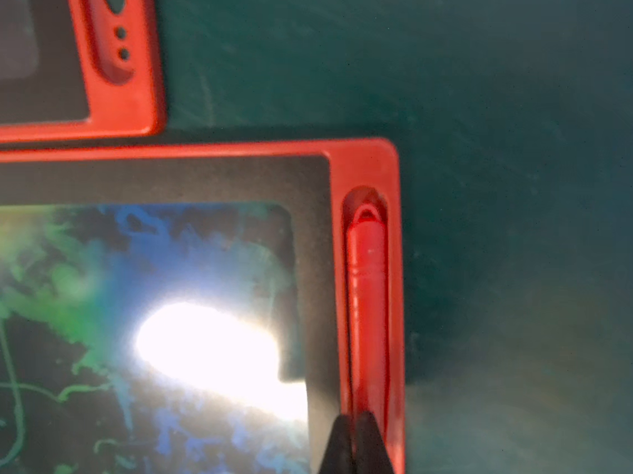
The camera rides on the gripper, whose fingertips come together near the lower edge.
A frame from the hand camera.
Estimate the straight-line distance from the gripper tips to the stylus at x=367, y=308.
approximately 3.7 cm
